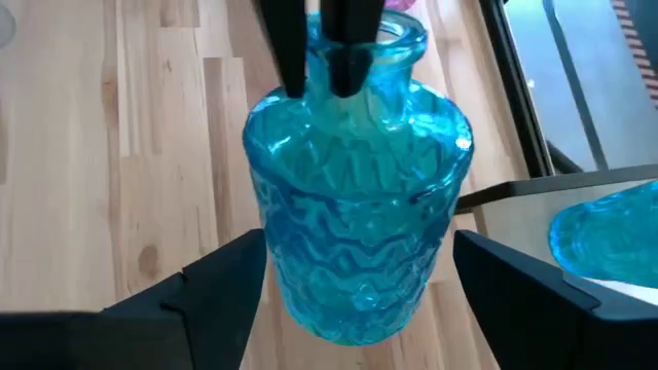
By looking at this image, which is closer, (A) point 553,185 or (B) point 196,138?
(A) point 553,185

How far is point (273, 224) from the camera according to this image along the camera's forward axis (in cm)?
8.8

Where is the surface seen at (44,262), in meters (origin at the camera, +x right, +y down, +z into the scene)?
(-0.266, 0.071, 0.301)

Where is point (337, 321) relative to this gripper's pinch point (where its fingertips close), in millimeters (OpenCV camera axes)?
(-10, 27, 2)

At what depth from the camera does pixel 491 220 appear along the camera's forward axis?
0.829 feet

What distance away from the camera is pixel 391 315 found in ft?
0.366

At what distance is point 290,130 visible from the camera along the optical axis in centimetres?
7.7

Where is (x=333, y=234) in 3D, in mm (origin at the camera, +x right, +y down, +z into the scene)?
(-1, 12, 80)

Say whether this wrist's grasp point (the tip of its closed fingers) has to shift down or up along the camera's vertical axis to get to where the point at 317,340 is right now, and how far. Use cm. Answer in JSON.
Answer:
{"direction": "down", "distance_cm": 14.2}

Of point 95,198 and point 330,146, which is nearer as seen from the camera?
point 330,146

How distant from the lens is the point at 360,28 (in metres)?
0.068

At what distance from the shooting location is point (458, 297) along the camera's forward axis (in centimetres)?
38.7

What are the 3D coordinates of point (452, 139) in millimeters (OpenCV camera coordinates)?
(29, -11, 83)

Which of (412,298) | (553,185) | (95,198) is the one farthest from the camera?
(95,198)

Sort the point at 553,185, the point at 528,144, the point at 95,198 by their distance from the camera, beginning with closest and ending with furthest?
the point at 553,185 < the point at 95,198 < the point at 528,144

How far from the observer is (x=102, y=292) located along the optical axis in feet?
1.005

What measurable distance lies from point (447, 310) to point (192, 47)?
1.386 ft

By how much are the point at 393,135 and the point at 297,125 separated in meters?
0.023

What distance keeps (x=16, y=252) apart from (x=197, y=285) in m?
0.351

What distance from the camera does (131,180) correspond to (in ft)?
1.098

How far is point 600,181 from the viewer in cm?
24.4

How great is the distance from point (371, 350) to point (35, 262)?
332mm

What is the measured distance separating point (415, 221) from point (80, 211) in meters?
0.356

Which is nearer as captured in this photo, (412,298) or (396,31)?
(396,31)

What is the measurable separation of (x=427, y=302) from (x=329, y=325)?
0.296m

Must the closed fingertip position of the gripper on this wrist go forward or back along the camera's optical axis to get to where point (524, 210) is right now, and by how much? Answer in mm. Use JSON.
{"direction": "forward", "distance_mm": 152}

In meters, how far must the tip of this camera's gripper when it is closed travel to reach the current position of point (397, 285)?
0.017
